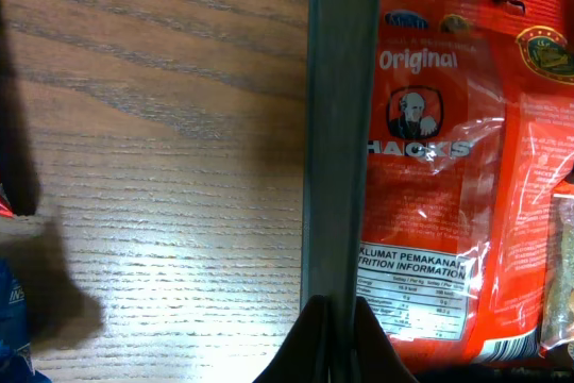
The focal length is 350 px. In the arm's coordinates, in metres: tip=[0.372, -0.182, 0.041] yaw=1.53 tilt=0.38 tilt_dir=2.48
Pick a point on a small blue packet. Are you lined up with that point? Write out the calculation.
Small blue packet: at (5, 299)
Where the gripper would land: (312, 272)
Gap right in the image ≈ -0.100 m
Gap up in the image ≈ -0.005 m
Image right, in the arm's axes = (cos(yaw), sin(yaw)) = (cos(1.53), sin(1.53)) = (0.041, 0.999)
Image up, in the arm's axes = (-sin(yaw), cos(yaw)) = (-0.999, 0.041)
Move = gap right × image right + gap up × image up = -0.100 × (0.041, 0.999) + (-0.005) × (-0.999, 0.041) = (0.001, -0.100) m
Target = tip + move = (0.372, -0.182) + (0.001, -0.100) = (0.373, -0.282) m
Length of the move = √(0.001² + (-0.100)²) = 0.100 m
Lined up (within 0.02 m)? 0.100 ≥ 0.02, so no
